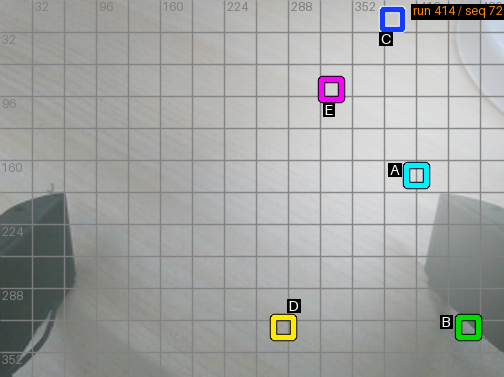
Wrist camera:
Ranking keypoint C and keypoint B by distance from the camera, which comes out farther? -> keypoint C
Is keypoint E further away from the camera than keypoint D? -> Yes
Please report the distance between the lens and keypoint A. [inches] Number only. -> 4.5
